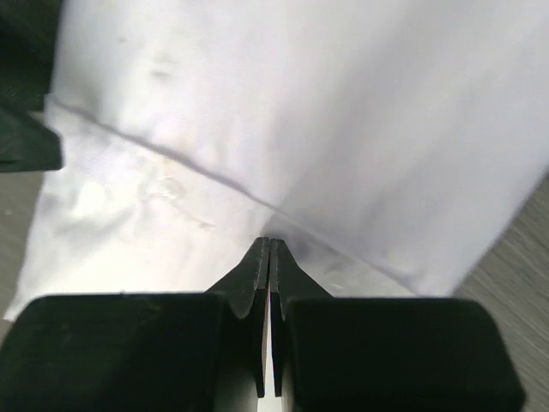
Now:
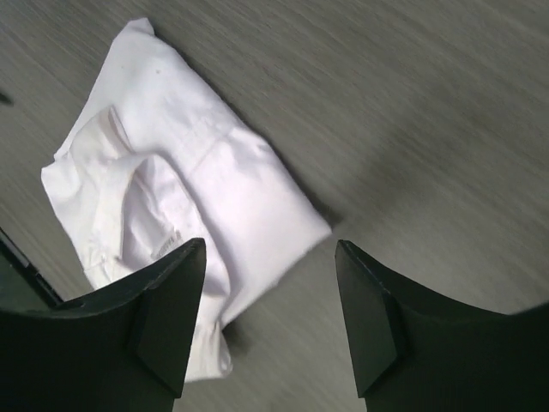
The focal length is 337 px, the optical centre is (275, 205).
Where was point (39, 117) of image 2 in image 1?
out of view
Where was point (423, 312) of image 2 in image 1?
on the gripper
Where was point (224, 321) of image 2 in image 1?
out of view
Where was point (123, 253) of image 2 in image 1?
out of view
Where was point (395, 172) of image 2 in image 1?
out of view
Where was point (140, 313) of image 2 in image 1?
on the gripper
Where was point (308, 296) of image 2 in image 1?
out of view
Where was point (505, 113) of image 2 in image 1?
out of view
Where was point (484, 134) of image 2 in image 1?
out of view
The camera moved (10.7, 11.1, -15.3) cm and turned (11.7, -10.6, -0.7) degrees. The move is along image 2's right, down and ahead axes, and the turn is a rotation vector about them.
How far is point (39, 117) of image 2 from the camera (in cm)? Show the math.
In image 1: out of view, so can't triangulate
Depth ≈ 40.1 cm
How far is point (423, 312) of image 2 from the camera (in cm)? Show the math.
In image 1: it moves with the camera, so can't triangulate
Depth ≈ 6.8 cm
